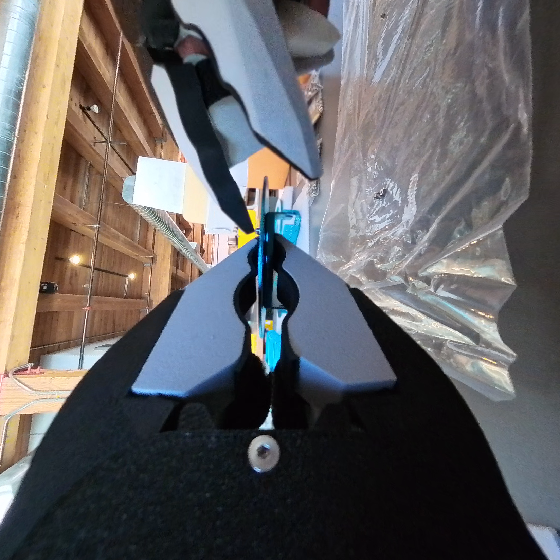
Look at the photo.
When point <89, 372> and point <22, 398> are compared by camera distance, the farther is point <22, 398>.
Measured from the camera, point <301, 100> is 92 millimeters away.
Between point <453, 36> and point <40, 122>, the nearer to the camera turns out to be point <453, 36>.
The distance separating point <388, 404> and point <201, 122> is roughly 154 millimeters.
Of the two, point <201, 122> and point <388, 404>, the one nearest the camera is point <388, 404>.
